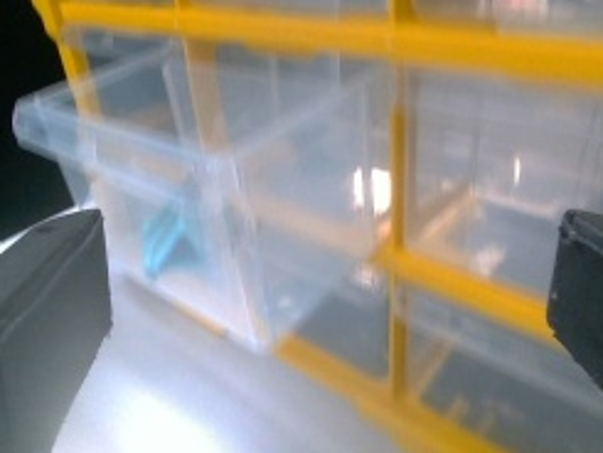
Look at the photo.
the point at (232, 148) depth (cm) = 14.8
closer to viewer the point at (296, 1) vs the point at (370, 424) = point at (296, 1)
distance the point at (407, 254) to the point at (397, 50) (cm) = 8.7
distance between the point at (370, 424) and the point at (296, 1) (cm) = 22.3
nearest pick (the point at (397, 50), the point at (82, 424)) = point at (397, 50)
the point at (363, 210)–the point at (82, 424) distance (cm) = 22.3
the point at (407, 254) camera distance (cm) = 23.0
